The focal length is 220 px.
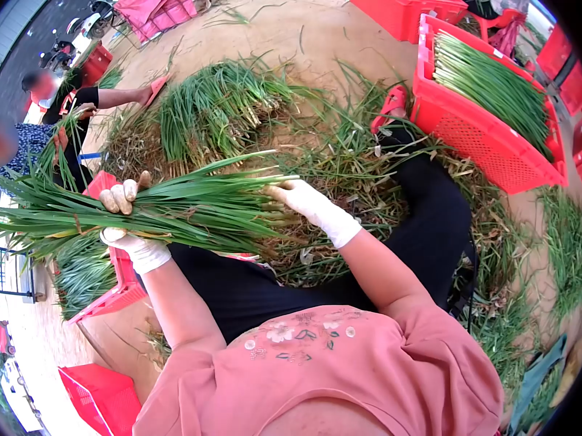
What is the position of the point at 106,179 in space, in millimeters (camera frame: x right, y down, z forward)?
(-588, -124, 527)

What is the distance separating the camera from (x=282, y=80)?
30.26 inches

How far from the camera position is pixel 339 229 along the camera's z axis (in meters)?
0.360

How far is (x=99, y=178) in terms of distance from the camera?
1.773 ft

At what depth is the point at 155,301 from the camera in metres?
0.281

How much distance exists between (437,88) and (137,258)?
2.360 feet

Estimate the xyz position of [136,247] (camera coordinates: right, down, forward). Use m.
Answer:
(-0.218, 0.043, 0.261)

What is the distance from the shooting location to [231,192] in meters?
0.365

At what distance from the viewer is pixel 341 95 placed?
0.745 meters

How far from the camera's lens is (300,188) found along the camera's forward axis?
0.396 m

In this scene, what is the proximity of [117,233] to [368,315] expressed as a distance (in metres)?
0.324

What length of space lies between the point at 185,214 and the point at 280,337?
0.648 feet

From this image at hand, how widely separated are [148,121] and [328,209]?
1.064 m

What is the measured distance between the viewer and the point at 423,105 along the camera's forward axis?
1.544ft

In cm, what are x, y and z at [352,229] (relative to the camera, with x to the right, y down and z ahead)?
(10.1, 2.0, 35.7)

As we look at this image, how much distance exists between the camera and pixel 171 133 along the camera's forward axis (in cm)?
80.5

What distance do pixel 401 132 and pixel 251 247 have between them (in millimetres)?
545

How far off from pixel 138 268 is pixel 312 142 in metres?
0.648
